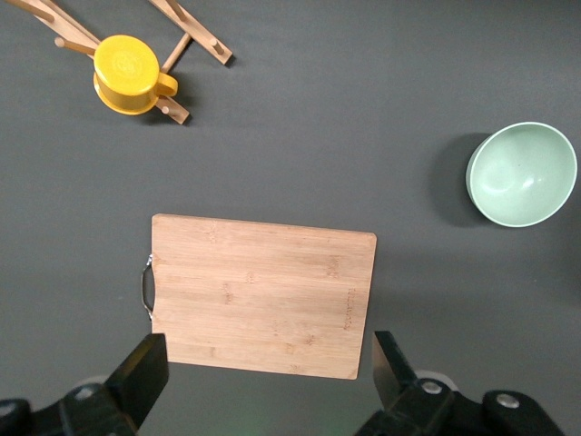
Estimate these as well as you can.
How much approach distance remains between the fingertips and the board near [263, 294] (mm)? Leave out the unit.
364
Check whether the board near [263, 294] lies right of the TCP. (yes/no)
no
